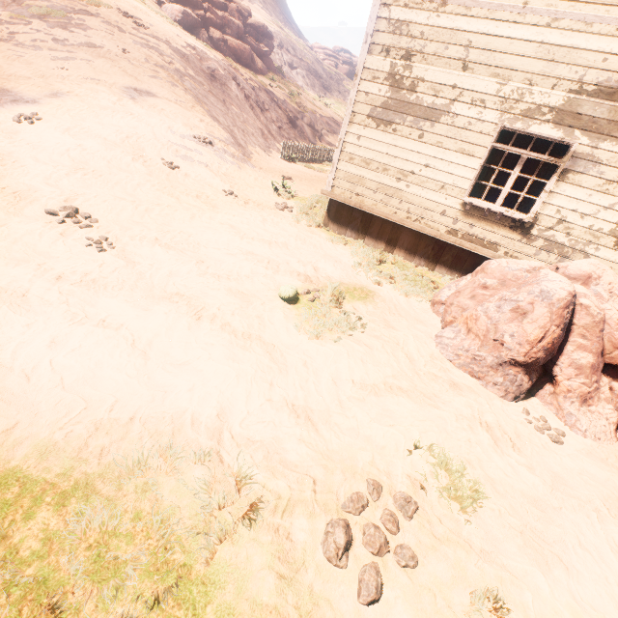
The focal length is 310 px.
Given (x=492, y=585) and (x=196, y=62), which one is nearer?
(x=492, y=585)

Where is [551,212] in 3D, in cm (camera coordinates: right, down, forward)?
(493, -195, 627)

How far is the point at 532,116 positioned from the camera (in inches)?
232

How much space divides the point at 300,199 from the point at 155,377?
937cm

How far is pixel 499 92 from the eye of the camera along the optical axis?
19.7 feet

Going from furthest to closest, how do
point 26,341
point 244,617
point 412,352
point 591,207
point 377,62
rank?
point 377,62, point 591,207, point 412,352, point 26,341, point 244,617

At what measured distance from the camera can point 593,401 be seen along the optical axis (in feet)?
14.1

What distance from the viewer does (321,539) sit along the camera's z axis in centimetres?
236

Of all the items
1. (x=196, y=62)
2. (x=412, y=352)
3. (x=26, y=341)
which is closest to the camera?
(x=26, y=341)

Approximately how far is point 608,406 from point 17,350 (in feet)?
24.0

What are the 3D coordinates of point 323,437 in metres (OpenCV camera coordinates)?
(0.14, 1.30, 3.12)

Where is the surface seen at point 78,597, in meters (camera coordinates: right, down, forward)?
(-1.36, 1.70, 1.83)

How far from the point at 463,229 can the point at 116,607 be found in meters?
7.97

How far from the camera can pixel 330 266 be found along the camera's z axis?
22.4ft

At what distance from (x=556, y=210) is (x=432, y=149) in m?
2.82

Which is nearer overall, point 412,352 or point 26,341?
point 26,341

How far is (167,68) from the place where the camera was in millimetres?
14398

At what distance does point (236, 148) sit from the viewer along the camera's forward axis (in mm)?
12625

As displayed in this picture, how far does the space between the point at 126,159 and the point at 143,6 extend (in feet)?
58.8

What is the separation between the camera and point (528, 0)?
539 centimetres

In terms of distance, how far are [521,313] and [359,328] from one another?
2.26m

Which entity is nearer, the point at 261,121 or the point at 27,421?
the point at 27,421

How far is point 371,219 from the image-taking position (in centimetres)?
823
